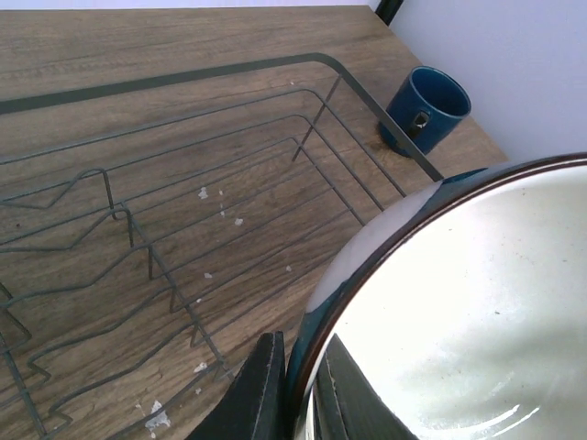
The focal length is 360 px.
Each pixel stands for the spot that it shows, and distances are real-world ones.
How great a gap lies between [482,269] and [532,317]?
2.6 cm

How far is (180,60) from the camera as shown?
437 millimetres

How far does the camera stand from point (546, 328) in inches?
4.57

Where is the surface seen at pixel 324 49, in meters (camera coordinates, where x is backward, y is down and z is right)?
(-0.561, -0.272, 0.042)

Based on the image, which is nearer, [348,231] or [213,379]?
[213,379]

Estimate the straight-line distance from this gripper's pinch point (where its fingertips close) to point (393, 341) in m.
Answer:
0.034

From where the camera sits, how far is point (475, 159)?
551mm

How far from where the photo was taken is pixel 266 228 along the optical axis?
357 millimetres

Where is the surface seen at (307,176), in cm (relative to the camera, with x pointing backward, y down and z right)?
(-41.2, -5.3, 1.2)

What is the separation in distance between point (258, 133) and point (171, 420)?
0.299 m

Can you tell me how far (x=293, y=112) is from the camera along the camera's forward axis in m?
0.460

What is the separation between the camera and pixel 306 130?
451 millimetres

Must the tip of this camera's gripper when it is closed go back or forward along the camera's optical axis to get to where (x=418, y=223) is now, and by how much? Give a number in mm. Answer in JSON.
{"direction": "back", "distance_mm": 22}

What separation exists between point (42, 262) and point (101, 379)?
101 millimetres

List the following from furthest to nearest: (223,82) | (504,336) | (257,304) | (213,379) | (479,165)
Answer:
(479,165) > (223,82) > (257,304) > (213,379) > (504,336)

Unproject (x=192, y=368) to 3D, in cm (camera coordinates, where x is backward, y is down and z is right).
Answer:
(-27.1, 11.0, -8.0)

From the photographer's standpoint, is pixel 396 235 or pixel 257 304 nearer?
pixel 396 235

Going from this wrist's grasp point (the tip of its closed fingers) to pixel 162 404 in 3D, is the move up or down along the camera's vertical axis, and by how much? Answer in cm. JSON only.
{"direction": "down", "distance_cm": 9.4}

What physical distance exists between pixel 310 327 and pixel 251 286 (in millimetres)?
250

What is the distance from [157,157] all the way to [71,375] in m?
0.204

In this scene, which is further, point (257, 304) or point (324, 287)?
point (257, 304)

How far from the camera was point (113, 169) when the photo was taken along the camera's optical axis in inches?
13.01

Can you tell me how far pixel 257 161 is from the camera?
397mm

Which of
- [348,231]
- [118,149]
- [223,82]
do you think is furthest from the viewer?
[223,82]

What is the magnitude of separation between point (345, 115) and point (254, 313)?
308 mm

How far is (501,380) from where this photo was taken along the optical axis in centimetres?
12.0

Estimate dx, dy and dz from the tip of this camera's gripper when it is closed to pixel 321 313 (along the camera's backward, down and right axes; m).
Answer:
(0.020, -0.016, 0.004)
